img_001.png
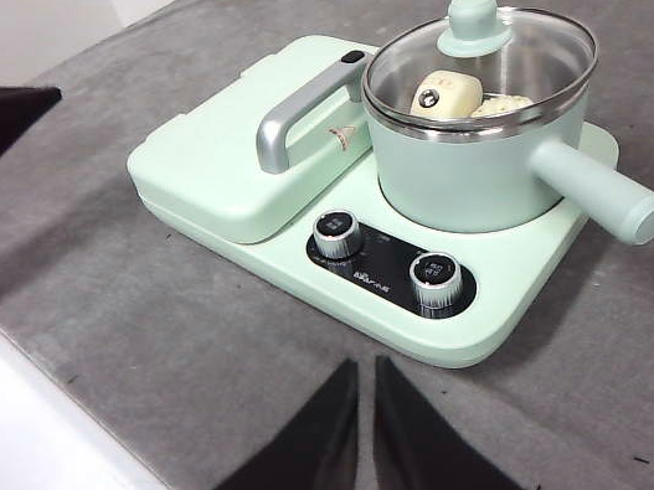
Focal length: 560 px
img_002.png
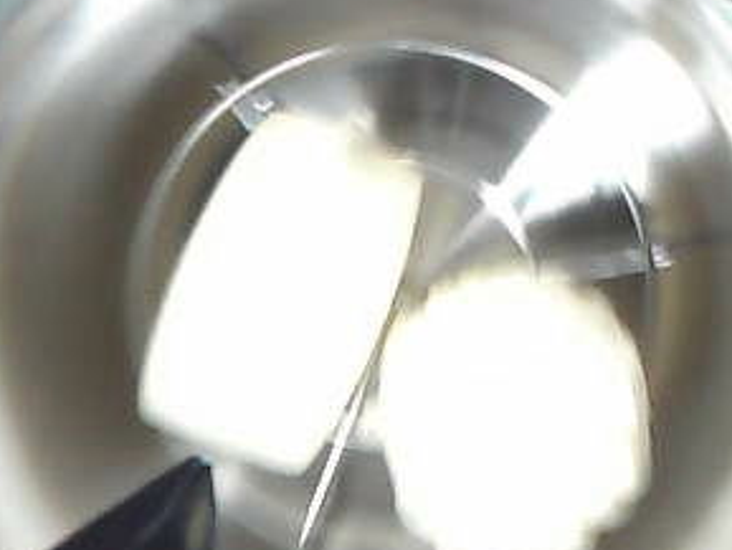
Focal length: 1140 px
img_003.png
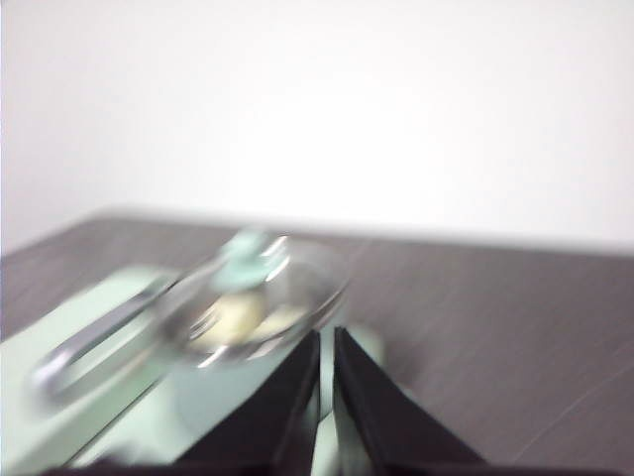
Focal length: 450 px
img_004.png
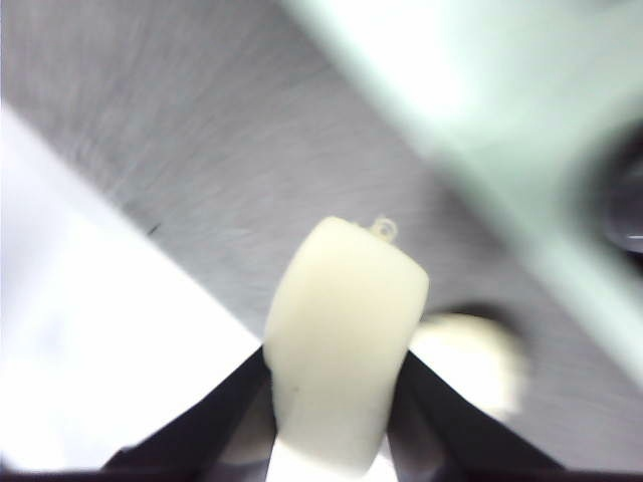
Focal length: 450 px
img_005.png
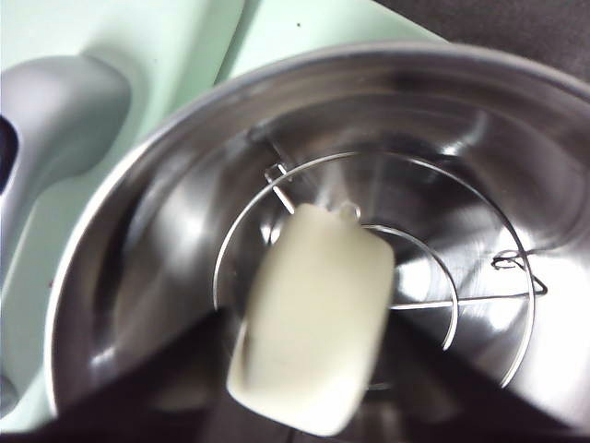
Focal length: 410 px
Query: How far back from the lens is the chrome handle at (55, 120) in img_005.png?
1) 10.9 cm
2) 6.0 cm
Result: 1
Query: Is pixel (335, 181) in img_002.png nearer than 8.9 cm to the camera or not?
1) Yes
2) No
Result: 2
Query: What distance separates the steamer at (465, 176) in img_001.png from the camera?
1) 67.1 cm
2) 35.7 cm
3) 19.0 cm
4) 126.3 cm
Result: 2
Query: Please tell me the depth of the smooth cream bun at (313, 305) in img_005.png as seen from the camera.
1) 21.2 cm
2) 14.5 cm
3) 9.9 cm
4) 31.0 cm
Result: 3
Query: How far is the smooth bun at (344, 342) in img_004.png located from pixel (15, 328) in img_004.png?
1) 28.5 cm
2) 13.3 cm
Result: 1
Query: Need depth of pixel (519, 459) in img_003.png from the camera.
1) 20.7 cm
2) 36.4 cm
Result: 2
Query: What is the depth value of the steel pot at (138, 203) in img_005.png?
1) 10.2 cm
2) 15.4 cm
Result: 1
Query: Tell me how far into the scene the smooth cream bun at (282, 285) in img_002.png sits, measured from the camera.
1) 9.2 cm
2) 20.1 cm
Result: 2
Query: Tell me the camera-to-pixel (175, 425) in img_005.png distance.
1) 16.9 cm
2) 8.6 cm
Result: 2
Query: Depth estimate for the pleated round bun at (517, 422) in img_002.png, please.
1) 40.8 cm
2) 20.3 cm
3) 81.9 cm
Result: 2
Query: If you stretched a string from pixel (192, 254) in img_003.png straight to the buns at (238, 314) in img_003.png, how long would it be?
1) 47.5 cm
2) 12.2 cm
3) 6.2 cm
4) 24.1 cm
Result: 1
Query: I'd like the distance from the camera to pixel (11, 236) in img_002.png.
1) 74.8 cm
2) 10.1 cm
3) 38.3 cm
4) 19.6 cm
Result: 4
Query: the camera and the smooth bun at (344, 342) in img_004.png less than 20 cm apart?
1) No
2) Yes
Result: 2
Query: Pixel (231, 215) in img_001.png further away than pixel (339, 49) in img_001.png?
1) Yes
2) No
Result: 2
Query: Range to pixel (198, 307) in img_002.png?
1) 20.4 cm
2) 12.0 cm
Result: 1
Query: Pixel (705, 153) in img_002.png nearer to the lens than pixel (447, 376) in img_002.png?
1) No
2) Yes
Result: 2
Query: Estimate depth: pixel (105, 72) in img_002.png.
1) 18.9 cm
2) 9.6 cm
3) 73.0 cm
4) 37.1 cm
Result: 1
